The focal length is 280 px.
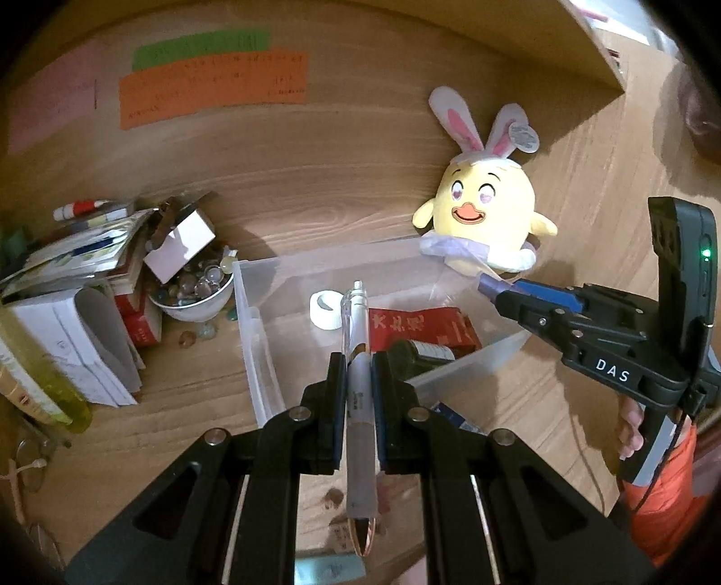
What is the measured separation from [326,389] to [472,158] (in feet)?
1.162

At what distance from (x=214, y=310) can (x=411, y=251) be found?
0.749 ft

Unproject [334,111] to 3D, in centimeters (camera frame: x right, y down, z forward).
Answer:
(-3.0, -21.1, 27.5)

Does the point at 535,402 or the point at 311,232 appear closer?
the point at 535,402

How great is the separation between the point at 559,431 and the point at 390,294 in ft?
0.864

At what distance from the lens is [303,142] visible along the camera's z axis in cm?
28.5

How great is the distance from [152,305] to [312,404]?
246 mm

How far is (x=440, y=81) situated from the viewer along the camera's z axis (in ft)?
0.959

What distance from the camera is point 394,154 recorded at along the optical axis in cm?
34.9

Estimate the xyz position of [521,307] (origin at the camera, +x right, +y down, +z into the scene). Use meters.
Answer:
(0.106, 0.011, 0.160)

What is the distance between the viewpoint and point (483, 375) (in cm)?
25.4

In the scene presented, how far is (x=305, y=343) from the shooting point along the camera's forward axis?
0.899ft

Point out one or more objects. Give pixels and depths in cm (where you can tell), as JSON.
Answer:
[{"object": "red packet", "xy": [418, 326], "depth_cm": 27.6}, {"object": "clear plastic bin", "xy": [252, 342]}, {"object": "silver pen", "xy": [355, 383], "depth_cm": 10.8}]

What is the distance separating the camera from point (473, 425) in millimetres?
211

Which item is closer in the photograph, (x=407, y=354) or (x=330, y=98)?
(x=407, y=354)

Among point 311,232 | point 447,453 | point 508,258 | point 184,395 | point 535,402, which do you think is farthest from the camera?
point 311,232

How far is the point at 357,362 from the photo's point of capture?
11.7 cm

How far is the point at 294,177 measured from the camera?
1.012 ft
